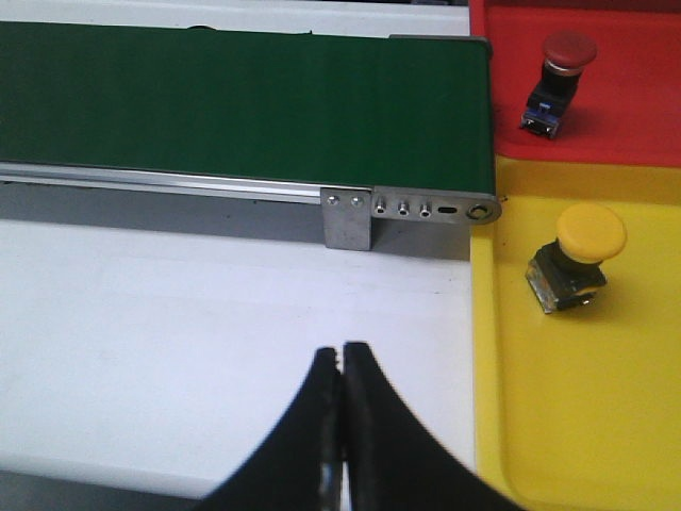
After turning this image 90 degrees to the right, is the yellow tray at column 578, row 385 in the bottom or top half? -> bottom
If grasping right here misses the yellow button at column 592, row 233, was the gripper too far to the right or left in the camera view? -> left
